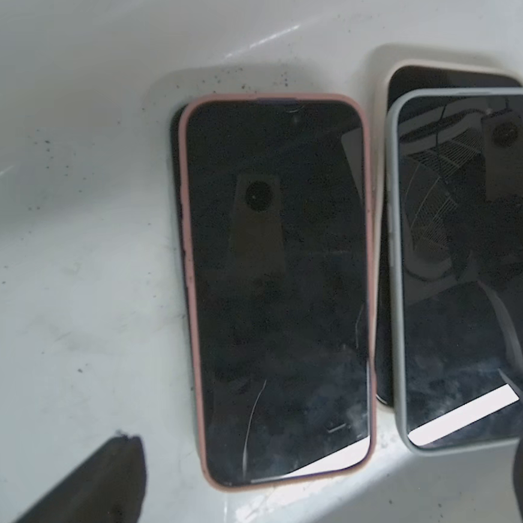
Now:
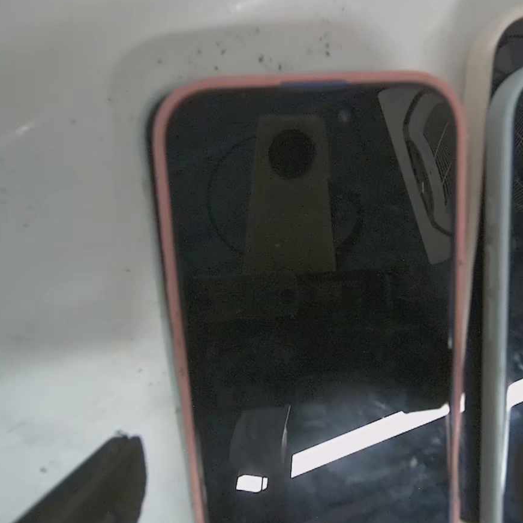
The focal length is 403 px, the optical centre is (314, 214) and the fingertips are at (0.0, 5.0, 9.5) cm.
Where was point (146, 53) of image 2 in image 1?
[168, 81]
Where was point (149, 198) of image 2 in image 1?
[171, 170]
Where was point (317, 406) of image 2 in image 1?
[278, 312]
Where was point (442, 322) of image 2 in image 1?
[360, 255]
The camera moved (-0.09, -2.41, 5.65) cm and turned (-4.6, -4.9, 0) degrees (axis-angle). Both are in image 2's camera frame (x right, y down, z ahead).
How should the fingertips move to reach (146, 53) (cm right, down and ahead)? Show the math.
In image 1: (168, 81)
Lens distortion: small
Without the rotation = (168, 81) rotated by (4.6, 4.9, 0) degrees = (202, 48)
Disparity in x = 202 - 146 = 56 px
Pixels from centre = 202 - 314 = -112 px
Depth = (focal length * move right - pixels from centre * move ahead) / disparity = (403 * (-0.09) - (-112) * 5.65) / 56 = (-36.27 - (-632.8)) / 56 = 596.53 / 56 = 10.7 cm
Right of the camera: about -4.5 cm
Down from the camera: about -4.0 cm
Offset = (right, down, depth) - fingertips = (-4.5, -4.0, 10.7) - (0.0, 5.0, 9.5) = (-4.5, -9.0, 1.2) cm
Would the fingertips close on that exact spot? no
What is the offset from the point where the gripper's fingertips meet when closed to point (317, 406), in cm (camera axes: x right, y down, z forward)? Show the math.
In image 1: (278, 312)
Lens distortion: small
Without the rotation = (278, 312) rotated by (4.6, 4.9, 0) degrees = (313, 278)
Disparity in y = 278 - 406 = -128 px
Pixels from centre = 278 - 214 = 64 px
Depth = (focal length * move down - pixels from centre * move ahead) / disparity = (403 * (-2.41) - 64 * 5.65) / (-128) = (-971.23 - 361.6) / (-128) = -1332.83 / (-128) = 10.4 cm
Right of the camera: about 0.1 cm
Down from the camera: about 4.6 cm
Offset = (right, down, depth) - fingertips = (0.1, 4.6, 10.4) - (0.0, 5.0, 9.5) = (0.1, -0.4, 0.9) cm
Would the fingertips close on that exact spot? maybe
